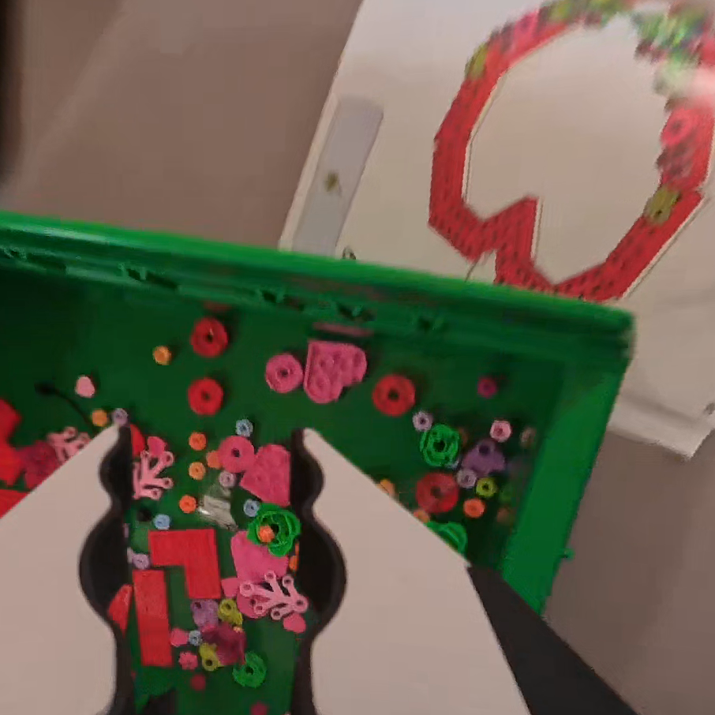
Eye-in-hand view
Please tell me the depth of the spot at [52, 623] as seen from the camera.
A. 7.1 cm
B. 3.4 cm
A.
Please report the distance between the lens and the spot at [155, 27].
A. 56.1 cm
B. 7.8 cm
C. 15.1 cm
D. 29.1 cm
D.
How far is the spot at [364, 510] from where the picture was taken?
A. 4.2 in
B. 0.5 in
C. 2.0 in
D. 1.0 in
A.
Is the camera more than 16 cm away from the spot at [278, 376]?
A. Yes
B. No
A.
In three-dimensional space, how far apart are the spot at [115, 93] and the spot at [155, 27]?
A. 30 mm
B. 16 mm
A.
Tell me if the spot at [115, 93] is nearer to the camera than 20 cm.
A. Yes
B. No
B.
